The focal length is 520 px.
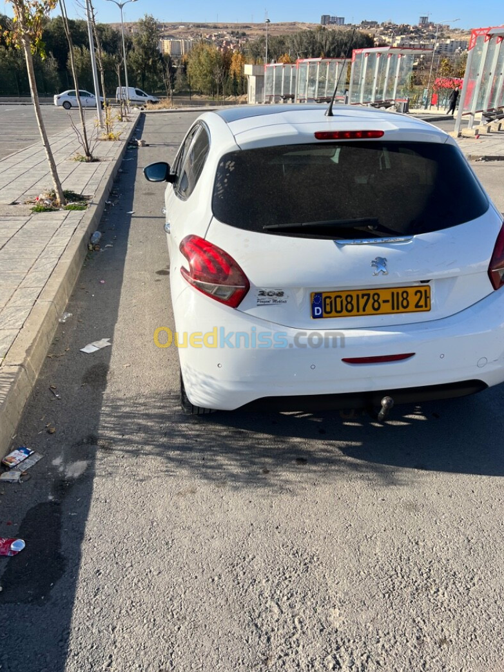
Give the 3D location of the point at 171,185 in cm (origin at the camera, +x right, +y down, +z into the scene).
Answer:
(-73, -136, 473)

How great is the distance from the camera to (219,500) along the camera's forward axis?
8.96 ft

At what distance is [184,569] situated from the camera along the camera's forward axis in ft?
7.65

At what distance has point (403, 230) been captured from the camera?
267 cm

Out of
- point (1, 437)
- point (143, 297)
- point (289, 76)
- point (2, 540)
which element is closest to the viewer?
point (2, 540)

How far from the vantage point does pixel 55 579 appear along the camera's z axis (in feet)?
7.47

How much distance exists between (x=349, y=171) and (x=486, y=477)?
1836mm

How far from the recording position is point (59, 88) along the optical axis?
55168 millimetres

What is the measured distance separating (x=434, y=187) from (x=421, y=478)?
5.22ft

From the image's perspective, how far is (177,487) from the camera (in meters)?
2.82

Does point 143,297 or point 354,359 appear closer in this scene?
point 354,359

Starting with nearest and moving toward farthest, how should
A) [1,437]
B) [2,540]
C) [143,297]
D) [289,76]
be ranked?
[2,540], [1,437], [143,297], [289,76]

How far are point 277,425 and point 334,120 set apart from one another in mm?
1870

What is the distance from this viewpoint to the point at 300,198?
267 centimetres

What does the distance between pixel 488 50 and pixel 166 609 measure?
2196 centimetres

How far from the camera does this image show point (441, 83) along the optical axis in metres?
37.9

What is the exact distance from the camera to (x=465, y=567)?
2.36 meters

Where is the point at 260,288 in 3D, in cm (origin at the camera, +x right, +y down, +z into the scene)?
(4, -23, 258)

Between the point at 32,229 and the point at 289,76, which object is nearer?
the point at 32,229

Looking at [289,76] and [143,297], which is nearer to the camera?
[143,297]

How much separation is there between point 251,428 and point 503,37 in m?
21.4

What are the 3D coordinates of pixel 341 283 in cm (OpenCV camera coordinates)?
(44, -26, 258)

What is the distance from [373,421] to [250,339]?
1.26 m
